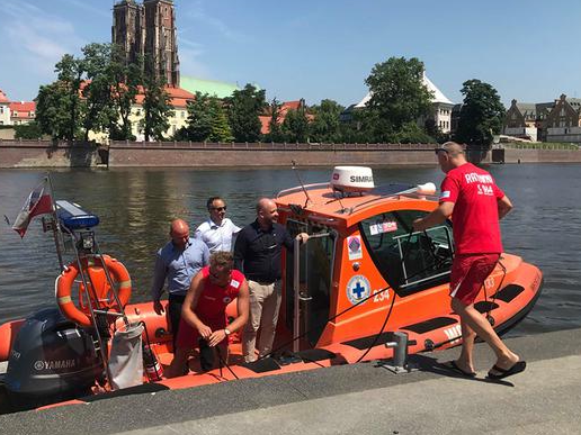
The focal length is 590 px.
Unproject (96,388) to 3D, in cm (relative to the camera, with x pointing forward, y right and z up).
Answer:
(607, -199, -175)

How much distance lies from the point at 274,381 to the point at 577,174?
75443 mm

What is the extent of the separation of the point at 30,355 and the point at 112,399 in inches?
74.3

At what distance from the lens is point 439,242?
6955 millimetres

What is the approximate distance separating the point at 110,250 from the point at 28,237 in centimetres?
402

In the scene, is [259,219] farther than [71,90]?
No

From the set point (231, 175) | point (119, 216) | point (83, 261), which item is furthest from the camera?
point (231, 175)

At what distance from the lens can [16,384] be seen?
5.73 metres

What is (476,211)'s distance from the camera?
481 cm

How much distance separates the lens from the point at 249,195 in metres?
39.0

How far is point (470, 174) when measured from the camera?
15.9 ft

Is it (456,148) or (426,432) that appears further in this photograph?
(456,148)

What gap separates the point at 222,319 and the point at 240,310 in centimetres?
25

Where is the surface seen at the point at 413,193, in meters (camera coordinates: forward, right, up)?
(6.71, 1.38, 0.27)

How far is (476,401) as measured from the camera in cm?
435

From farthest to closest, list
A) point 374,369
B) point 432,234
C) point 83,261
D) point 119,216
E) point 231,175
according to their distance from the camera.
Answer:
1. point 231,175
2. point 119,216
3. point 432,234
4. point 83,261
5. point 374,369

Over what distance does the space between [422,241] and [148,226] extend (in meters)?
18.2

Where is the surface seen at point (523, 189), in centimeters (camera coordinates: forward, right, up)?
(4661, 1796, 219)

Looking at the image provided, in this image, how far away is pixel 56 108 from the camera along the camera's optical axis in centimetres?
7474

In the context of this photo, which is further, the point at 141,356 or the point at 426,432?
the point at 141,356

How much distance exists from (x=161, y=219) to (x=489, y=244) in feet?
72.1

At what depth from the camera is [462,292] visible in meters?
4.82

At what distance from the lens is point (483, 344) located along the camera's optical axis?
585cm
